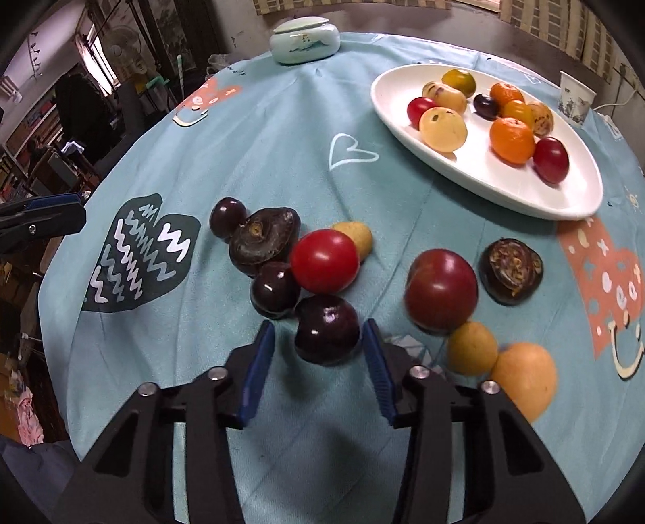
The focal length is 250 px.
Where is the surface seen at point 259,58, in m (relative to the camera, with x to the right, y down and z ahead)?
(-0.133, -0.452, 0.396)

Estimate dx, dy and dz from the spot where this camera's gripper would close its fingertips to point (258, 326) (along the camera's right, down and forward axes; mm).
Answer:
(-36, 0, 8)

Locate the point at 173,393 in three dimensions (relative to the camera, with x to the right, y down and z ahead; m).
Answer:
(-0.051, 0.046, 0.067)

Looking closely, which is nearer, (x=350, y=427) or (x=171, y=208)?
(x=350, y=427)

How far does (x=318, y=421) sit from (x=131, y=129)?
7.472 ft

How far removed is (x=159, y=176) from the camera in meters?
0.233

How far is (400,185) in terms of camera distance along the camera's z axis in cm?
16.5

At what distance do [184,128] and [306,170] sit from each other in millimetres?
238

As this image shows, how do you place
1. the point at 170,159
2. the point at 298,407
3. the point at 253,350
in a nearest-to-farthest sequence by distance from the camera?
the point at 253,350, the point at 298,407, the point at 170,159

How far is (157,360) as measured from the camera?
13.3cm

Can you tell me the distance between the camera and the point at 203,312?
0.145 metres

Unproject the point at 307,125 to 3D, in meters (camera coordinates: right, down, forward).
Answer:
(-0.012, -0.136, 0.220)

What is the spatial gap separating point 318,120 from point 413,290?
0.198m

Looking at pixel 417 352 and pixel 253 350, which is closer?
pixel 253 350

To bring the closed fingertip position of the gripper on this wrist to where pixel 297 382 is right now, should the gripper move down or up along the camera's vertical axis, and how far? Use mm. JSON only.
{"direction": "down", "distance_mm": 26}

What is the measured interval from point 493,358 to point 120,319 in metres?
0.258

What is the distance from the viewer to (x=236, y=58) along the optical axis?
76.1 cm

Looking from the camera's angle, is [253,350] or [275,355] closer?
[253,350]

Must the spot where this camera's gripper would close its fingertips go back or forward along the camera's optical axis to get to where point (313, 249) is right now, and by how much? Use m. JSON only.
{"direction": "back", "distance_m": 0.019}

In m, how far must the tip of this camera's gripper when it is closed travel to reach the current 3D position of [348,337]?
0.023

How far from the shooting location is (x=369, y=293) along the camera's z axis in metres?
0.136

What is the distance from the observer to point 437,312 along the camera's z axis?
0.100 meters

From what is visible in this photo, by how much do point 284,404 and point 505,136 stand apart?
24.6 cm

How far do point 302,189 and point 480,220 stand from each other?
0.428 ft

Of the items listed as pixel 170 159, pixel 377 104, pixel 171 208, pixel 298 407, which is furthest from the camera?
pixel 170 159

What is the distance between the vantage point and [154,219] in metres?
0.199

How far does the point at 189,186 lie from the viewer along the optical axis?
0.212 metres
